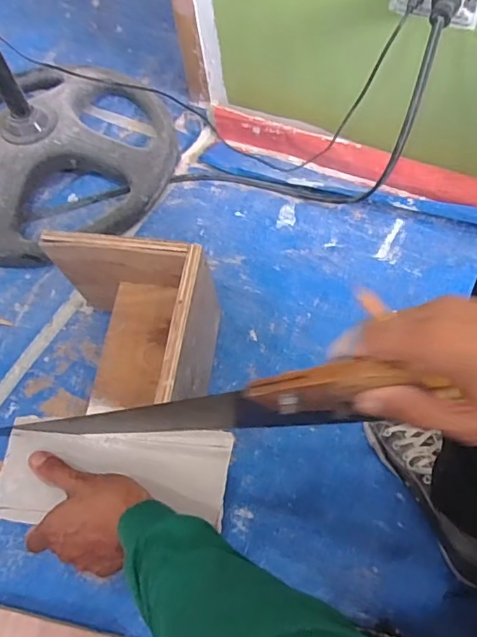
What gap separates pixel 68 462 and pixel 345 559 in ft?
1.219

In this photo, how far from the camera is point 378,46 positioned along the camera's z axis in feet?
2.668

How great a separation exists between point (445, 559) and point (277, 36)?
0.807m

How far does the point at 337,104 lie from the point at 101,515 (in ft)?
2.540

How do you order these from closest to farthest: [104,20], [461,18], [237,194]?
[461,18] < [237,194] < [104,20]

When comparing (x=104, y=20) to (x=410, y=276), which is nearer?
(x=410, y=276)

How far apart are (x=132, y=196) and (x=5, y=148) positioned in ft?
0.747

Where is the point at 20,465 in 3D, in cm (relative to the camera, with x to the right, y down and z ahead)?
(-22.1, 15.2, 54.7)

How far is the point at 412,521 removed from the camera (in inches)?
26.48

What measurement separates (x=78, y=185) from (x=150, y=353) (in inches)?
17.31

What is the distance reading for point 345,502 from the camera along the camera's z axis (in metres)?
0.694

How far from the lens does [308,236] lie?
2.952ft

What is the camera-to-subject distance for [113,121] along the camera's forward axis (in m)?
1.058

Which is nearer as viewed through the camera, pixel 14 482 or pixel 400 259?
pixel 14 482

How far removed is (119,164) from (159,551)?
28.47 inches

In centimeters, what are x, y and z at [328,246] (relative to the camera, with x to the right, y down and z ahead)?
(15.7, -12.2, 88.9)

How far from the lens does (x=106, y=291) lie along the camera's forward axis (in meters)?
0.776

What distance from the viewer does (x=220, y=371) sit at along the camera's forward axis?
792 mm

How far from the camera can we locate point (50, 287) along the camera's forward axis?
2.916ft

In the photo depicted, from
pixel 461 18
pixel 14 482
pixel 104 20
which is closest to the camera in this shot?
pixel 14 482

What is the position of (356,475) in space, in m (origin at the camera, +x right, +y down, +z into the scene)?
(0.166, 0.220, 0.710)

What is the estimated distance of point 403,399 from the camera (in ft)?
0.971

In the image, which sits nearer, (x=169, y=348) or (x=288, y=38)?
(x=169, y=348)
